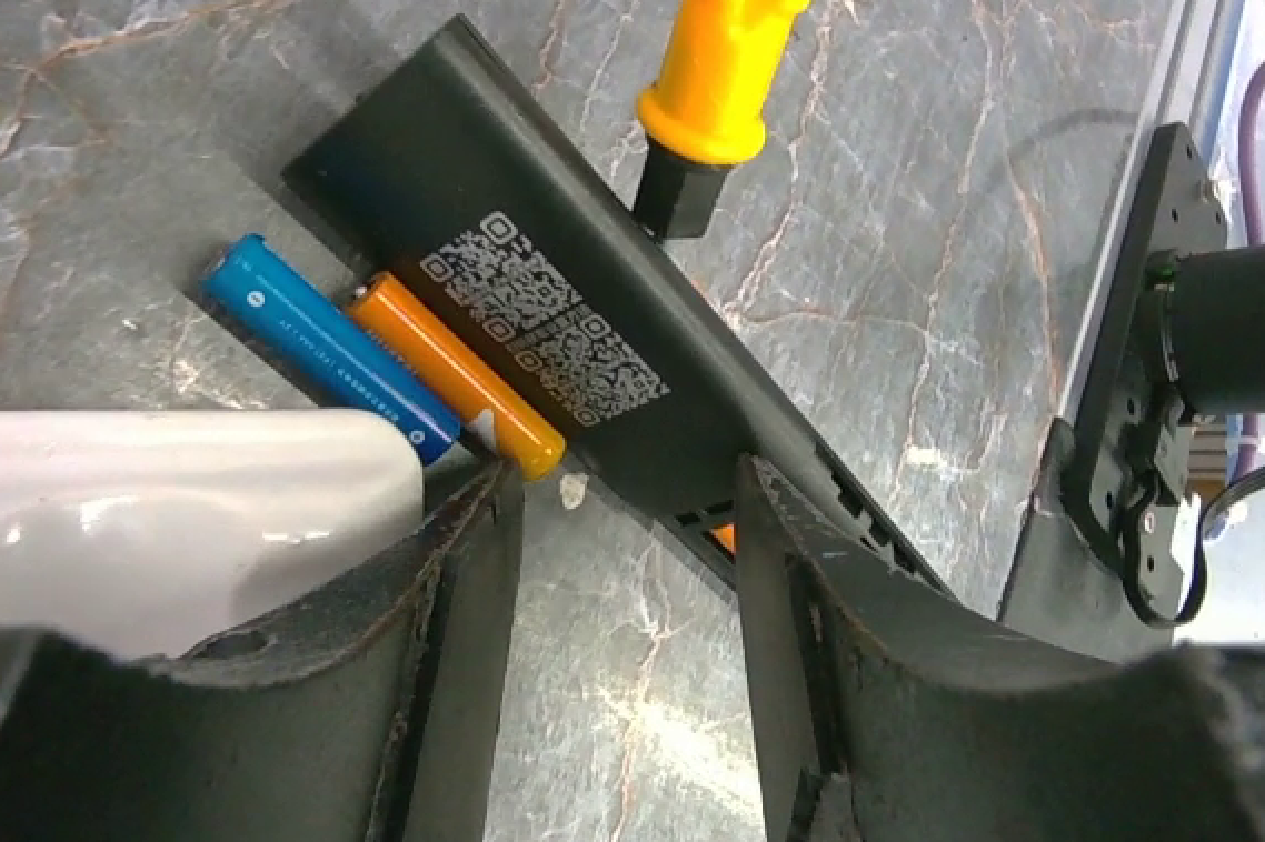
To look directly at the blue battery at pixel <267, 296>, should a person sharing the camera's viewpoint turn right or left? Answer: left
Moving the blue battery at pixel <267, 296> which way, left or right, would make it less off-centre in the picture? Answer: right
